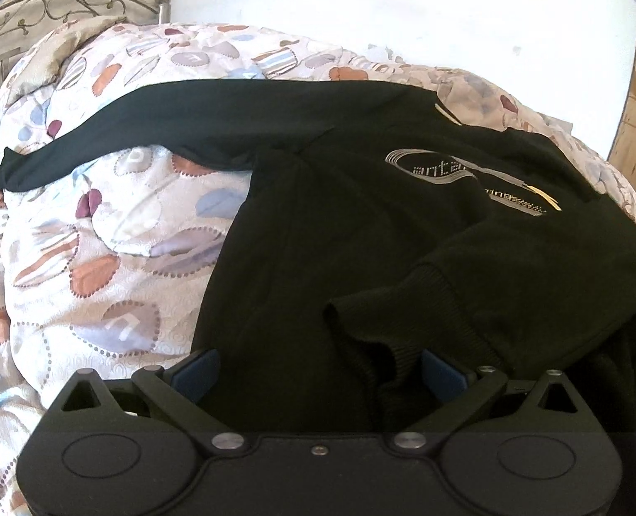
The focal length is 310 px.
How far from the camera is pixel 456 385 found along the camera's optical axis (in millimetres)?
98

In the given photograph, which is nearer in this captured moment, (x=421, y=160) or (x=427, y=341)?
(x=427, y=341)

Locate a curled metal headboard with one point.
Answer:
(34, 7)

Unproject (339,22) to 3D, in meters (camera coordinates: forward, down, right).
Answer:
(1.063, -1.034, 0.089)

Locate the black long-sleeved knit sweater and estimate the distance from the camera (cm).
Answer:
[337,224], 21.3 cm

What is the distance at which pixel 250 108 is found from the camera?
330 millimetres

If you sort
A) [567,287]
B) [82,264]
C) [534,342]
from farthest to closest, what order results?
[82,264], [567,287], [534,342]

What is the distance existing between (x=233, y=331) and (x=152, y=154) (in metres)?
0.235

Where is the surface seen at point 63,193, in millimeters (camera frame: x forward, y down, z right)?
(264, -80, -294)

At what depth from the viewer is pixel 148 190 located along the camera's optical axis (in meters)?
0.252

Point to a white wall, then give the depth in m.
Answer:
(399, 28), 1.012 m

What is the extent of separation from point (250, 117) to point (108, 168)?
6.63 inches

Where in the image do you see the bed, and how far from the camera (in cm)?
(87, 239), 21.6 cm

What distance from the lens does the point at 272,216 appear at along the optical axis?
0.217 meters

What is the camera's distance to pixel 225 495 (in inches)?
1.60

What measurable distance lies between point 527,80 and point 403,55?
1.844 ft

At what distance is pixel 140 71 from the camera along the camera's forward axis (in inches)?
13.59

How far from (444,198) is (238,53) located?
42.7 centimetres

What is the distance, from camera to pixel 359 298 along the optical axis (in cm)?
15.7

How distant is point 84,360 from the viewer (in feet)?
0.453

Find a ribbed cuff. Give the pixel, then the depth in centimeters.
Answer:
(399, 318), 15.2 centimeters
